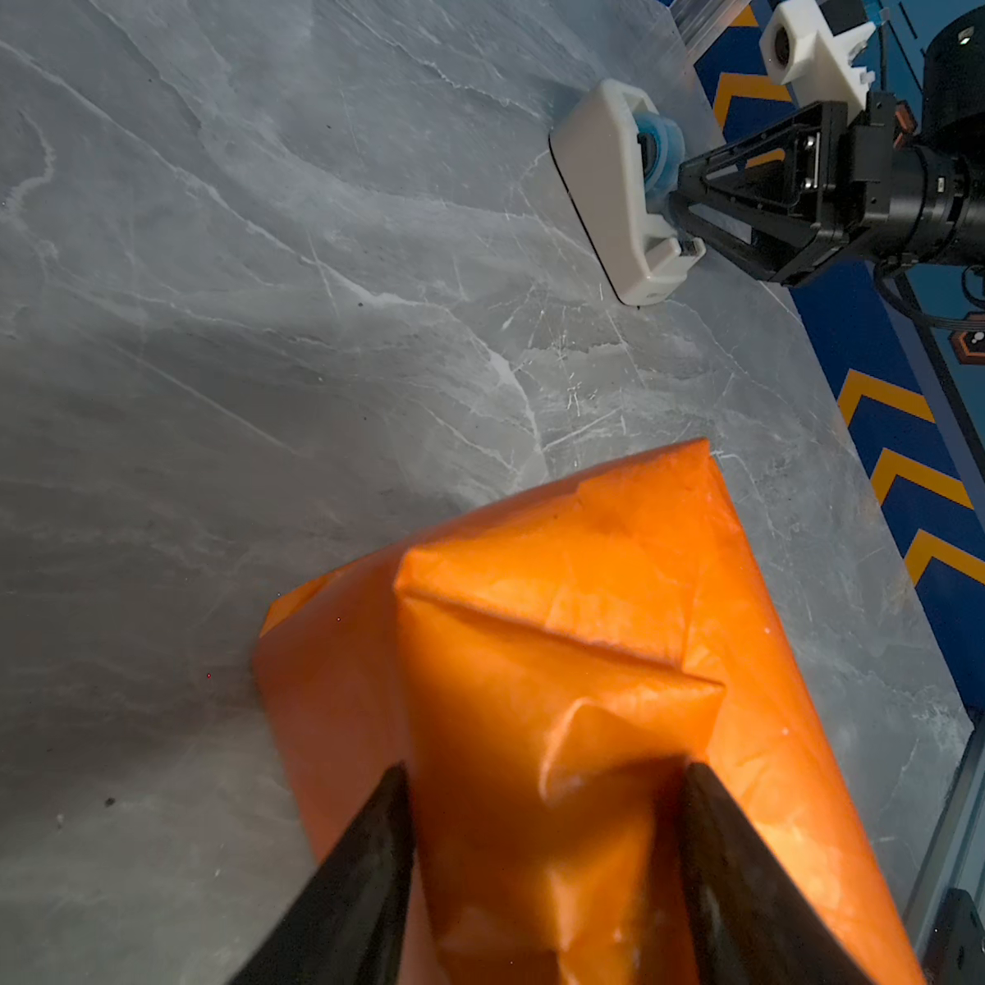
**For the orange paper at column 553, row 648, give the up-or-down offset from the gripper's boresight in the wrist image. Report lengths in m. Just the number. Positive means down.**
-0.031

